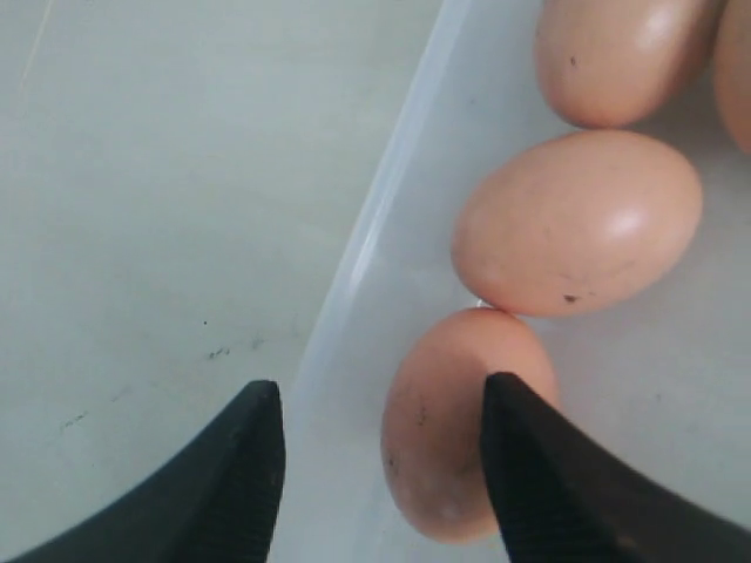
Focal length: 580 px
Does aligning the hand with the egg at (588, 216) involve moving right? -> yes
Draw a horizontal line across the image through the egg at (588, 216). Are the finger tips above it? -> no
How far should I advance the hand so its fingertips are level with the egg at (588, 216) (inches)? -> 0.5in
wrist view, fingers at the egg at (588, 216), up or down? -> up
